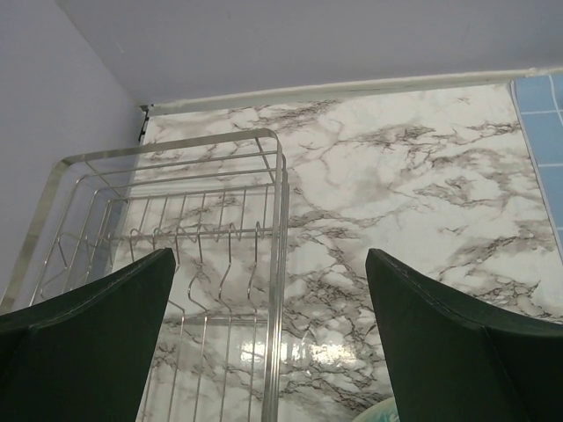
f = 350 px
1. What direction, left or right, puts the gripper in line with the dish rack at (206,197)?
left
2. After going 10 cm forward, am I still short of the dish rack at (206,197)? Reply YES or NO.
YES
